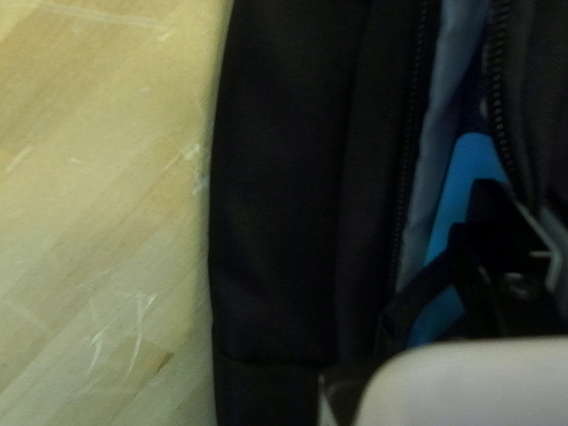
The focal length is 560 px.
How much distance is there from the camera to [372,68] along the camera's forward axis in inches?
6.82

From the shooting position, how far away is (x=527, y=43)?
0.139 meters

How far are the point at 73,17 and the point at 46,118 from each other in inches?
1.23

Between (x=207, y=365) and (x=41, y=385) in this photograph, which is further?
(x=207, y=365)

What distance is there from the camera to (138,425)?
0.845 feet

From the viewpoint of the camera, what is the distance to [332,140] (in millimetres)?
199

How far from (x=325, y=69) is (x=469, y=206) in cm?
6.8

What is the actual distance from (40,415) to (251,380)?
0.084 m

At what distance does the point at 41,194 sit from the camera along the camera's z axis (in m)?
0.181

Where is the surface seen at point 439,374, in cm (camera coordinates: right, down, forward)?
(2.4, 2.5, 8.5)

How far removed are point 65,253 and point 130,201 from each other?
0.028 m

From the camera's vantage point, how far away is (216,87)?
20.1 cm

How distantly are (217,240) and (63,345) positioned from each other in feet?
0.231

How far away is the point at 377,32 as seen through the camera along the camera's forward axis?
0.171 meters

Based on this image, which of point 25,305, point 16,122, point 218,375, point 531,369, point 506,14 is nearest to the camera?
point 531,369

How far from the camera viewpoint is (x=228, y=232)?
0.213 meters

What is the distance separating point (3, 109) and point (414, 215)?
0.415 feet

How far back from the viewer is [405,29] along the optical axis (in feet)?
0.545

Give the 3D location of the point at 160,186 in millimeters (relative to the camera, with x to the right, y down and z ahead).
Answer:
(-45, -10, 206)

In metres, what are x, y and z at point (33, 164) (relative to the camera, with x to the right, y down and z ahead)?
(-0.078, -0.015, 0.175)

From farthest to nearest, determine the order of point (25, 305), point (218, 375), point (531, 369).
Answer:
point (218, 375), point (25, 305), point (531, 369)

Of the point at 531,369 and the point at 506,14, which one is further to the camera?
the point at 506,14

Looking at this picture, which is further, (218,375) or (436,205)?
(218,375)
